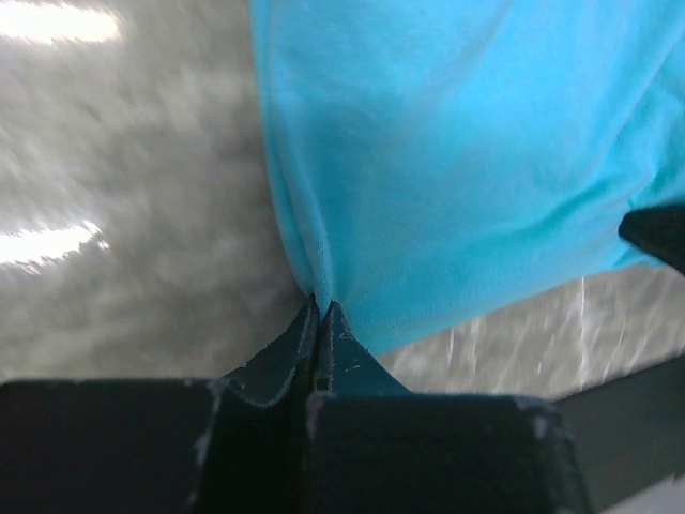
camera to the point at (97, 345) distance pls
Measure in metres. Leave out the unit.
0.133
Can you tell how far the point at (229, 194) is from the camera? Measure in metres. Leave out the unit.
0.135
Work out how far the point at (118, 489) is from the camera's viewpoint. Measure in metres. Leave out the unit.
0.029
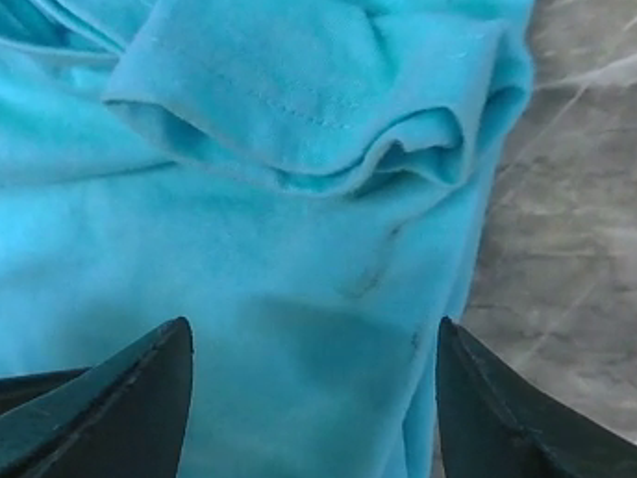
camera to the point at (210, 245) distance pls
Measure in metres. Leave out the unit.
0.189
Can you tell how far the point at (474, 427) is from the camera? Measure in metres. Leave out the unit.
0.101
Work out how far the point at (110, 102) is from the camera's viewpoint. Measure in metres. Leave out the unit.
0.138
